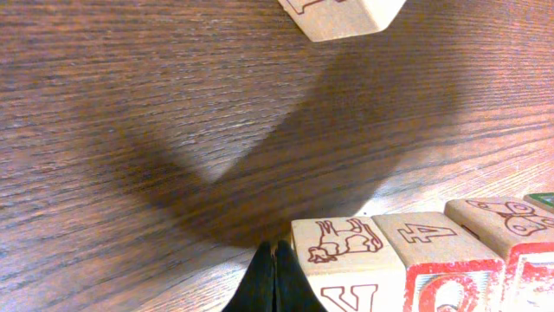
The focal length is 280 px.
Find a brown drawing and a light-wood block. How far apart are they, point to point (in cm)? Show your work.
Brown drawing: at (357, 239), depth ≈ 9.3 cm
Light-wood block: at (351, 263), depth ≈ 8.1 cm
Difference across the image ≈ 0.6 cm
Depth difference = 9.3 − 8.1 = 1.2 cm
Total distance = √(difference across the image² + depth difference²) = √(0.6² + 1.2²) = 1.3 cm
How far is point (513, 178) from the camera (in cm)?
20.9
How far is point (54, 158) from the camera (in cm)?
6.6
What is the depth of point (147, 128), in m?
0.08
